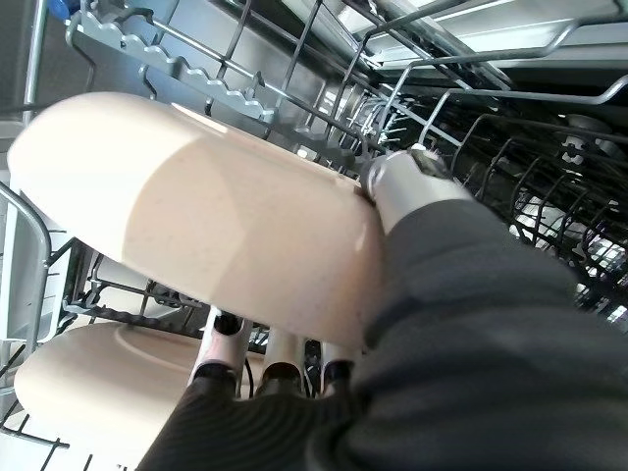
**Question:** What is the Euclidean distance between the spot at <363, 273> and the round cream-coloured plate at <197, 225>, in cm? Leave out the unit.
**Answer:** 4.7

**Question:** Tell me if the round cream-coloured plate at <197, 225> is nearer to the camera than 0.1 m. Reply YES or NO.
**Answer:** YES

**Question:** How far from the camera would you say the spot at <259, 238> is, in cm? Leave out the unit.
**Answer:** 7.8

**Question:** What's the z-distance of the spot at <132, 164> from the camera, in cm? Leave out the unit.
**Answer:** 7.7

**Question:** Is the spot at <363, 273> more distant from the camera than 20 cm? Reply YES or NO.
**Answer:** NO

